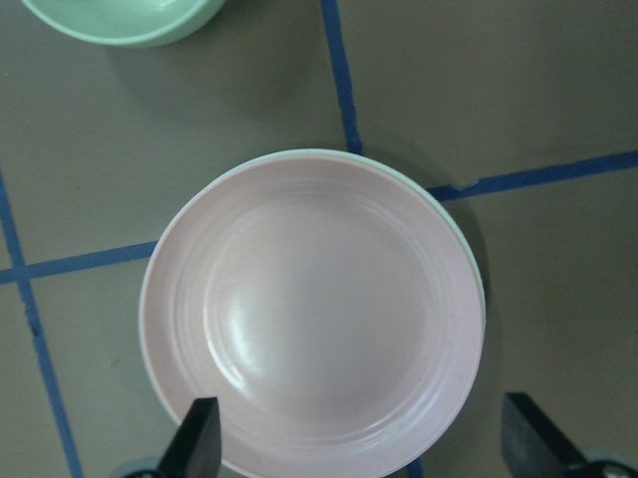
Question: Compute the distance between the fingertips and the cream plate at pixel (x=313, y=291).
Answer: 5.6 in

